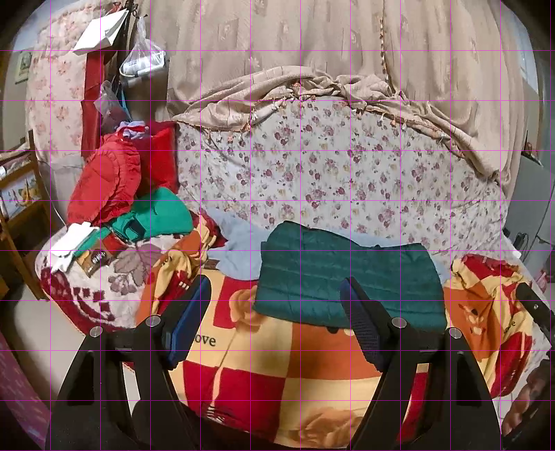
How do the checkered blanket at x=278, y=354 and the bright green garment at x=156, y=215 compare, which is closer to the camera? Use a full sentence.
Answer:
Out of the checkered blanket at x=278, y=354 and the bright green garment at x=156, y=215, closest to the camera is the checkered blanket.
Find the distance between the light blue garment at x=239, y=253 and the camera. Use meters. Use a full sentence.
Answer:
The light blue garment at x=239, y=253 has a depth from the camera of 0.599 meters.
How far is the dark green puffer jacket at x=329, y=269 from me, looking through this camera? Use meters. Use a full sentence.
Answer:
The dark green puffer jacket at x=329, y=269 has a depth from the camera of 0.438 meters.
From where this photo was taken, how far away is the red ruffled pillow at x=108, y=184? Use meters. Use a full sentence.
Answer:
From where the picture was taken, the red ruffled pillow at x=108, y=184 is about 0.449 meters away.
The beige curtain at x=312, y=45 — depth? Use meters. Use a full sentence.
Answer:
From where the picture was taken, the beige curtain at x=312, y=45 is about 0.707 meters away.
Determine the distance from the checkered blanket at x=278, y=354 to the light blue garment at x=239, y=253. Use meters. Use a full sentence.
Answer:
From the checkered blanket at x=278, y=354 to the light blue garment at x=239, y=253 it is 0.317 meters.
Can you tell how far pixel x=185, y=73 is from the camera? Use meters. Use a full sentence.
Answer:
From the viewpoint of this photo, pixel x=185, y=73 is 0.747 meters away.
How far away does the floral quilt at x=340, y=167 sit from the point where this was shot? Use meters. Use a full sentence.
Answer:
Looking through the camera, the floral quilt at x=340, y=167 is about 0.668 meters away.
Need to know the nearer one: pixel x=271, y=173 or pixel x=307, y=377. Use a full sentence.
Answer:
Of pixel x=307, y=377 and pixel x=271, y=173, the one nearer the lens is pixel x=307, y=377.
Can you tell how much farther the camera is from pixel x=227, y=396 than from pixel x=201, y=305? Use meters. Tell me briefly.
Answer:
The extra depth of pixel x=227, y=396 over pixel x=201, y=305 is 0.181 meters.
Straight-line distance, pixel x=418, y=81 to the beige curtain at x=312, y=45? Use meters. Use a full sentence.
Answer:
The real-world distance between pixel x=418, y=81 and the beige curtain at x=312, y=45 is approximately 0.530 meters.
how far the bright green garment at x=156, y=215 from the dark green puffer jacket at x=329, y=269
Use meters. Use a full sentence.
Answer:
As the crow flies, the bright green garment at x=156, y=215 to the dark green puffer jacket at x=329, y=269 is 0.486 meters.
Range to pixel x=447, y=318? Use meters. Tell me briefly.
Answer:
The distance from the camera to pixel x=447, y=318 is 0.402 meters.
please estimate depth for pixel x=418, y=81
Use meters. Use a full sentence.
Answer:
Judging by eye, pixel x=418, y=81 is 0.660 meters from the camera.
